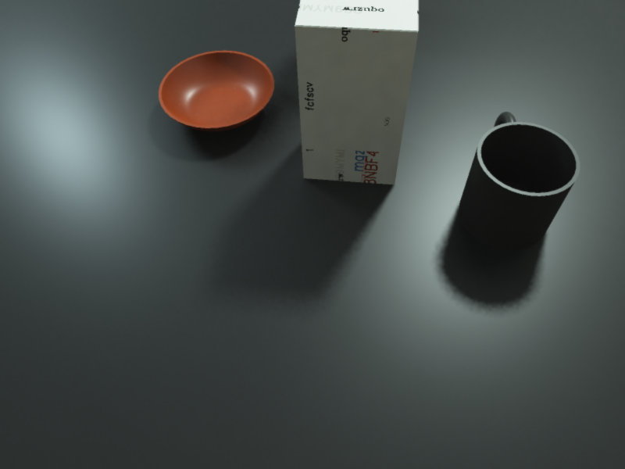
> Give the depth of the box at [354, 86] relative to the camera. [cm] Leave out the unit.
43.5
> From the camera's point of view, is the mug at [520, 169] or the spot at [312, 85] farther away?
mug at [520, 169]
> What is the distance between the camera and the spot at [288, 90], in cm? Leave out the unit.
61.1
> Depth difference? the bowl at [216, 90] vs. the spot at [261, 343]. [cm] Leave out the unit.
16.9
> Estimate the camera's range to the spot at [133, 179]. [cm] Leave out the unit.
54.1
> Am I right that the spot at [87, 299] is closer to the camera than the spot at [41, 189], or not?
Yes
